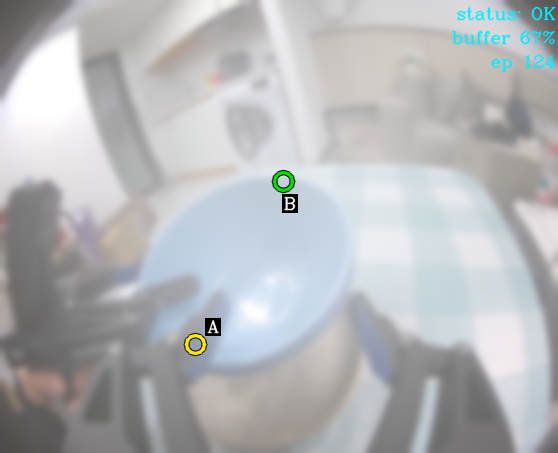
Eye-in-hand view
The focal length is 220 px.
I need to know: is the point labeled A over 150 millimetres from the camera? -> no
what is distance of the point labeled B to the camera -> around 184 millimetres
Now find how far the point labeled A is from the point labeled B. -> around 150 millimetres
